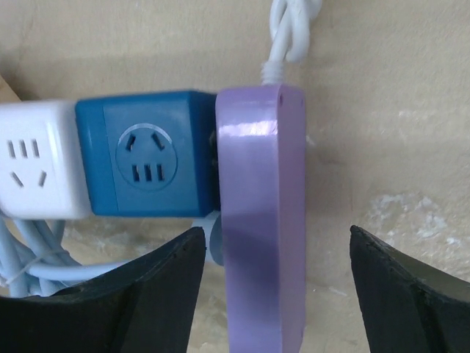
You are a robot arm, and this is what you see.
A person stands opposite the camera, facing it. Is 'reach left from the blue cube socket' the right advice for getting the purple power strip?
yes
If only the left half of the picture were kept, would the blue cube socket be cropped out?
no
